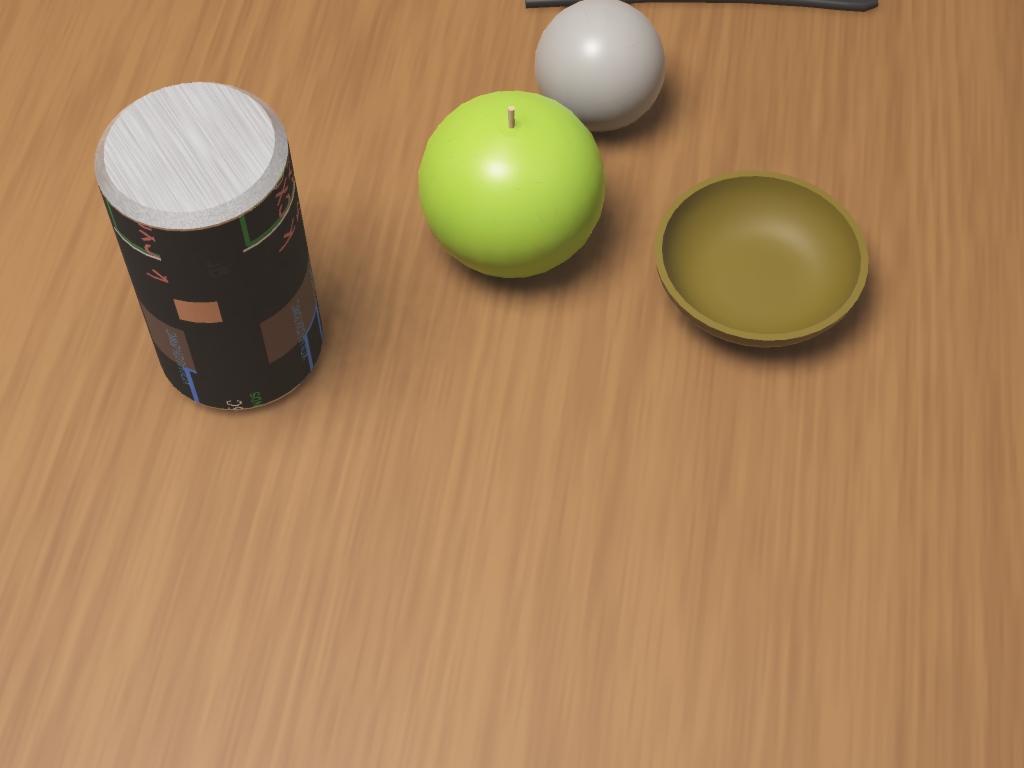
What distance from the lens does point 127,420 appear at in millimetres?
620

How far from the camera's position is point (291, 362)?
0.61m

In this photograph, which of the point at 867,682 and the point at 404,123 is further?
the point at 404,123

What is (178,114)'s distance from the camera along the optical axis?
54.4 centimetres

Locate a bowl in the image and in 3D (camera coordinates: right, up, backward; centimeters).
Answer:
[760, 258], at (10.4, 5.2, -65.7)

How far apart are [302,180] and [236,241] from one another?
15.7 centimetres

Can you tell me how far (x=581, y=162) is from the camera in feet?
2.01

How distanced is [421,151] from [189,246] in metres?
0.19

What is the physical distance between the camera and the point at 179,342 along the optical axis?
1.913 feet

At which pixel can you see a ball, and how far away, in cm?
[601,63], 65.5 cm

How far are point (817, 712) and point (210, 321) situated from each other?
256 mm

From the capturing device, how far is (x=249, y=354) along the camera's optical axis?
0.59 meters

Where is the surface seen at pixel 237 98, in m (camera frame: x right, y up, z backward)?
(-0.095, 0.099, -0.548)

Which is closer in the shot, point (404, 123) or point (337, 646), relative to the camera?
point (337, 646)

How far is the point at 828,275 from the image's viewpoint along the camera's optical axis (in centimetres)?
64.8

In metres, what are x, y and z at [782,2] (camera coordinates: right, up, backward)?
(0.127, 0.179, -0.739)

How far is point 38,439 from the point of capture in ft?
2.02

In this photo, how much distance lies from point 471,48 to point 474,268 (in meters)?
0.14
